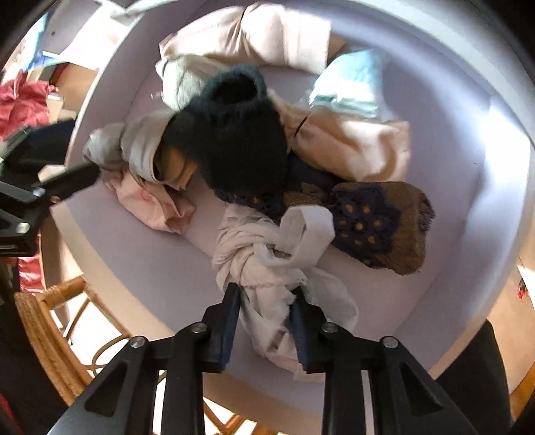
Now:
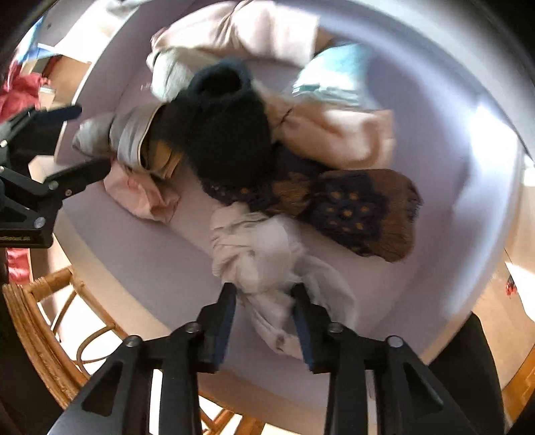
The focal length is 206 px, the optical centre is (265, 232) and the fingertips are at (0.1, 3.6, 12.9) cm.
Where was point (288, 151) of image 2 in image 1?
[302, 162]
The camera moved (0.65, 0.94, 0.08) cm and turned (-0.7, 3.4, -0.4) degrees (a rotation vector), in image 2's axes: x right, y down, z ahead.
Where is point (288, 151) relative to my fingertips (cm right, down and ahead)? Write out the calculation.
In image 1: (302, 162)
Lens distortion: too large to triangulate
Depth ~ 12.6 cm
Right of the camera ~ 1.5 cm
Down from the camera ~ -5.3 cm
Offset = (right, down, depth) - fingertips = (1.5, -5.3, 12.6) - (0.1, 3.6, 12.9) = (1.4, -8.9, -0.3) cm
Would the fingertips close on that exact spot? no
